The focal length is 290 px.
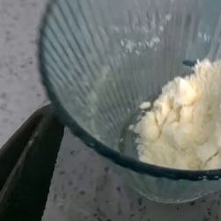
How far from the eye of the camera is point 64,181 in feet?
0.569

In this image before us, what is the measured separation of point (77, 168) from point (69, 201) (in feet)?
0.064

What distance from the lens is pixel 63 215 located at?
165mm

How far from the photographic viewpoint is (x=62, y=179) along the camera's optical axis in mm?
175

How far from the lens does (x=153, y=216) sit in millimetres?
157

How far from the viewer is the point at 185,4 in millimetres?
119

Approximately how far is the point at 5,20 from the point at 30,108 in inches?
3.31

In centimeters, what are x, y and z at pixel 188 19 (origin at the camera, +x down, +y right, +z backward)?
(-4.0, 3.4, -12.3)

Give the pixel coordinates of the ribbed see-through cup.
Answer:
[192,82]

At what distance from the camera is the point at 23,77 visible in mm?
212

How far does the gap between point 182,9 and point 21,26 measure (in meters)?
0.152

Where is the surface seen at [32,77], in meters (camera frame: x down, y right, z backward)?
(-0.023, -0.055, -0.211)

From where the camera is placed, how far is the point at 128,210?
16.0 centimetres

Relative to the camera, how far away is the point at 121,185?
167mm
